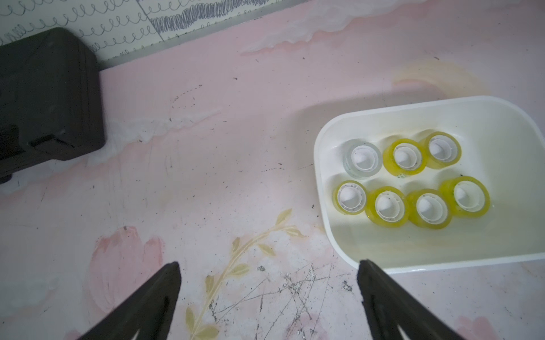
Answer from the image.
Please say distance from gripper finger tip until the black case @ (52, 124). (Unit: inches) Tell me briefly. The separation between the fingertips and the black case @ (52, 124) measures 13.6 in.
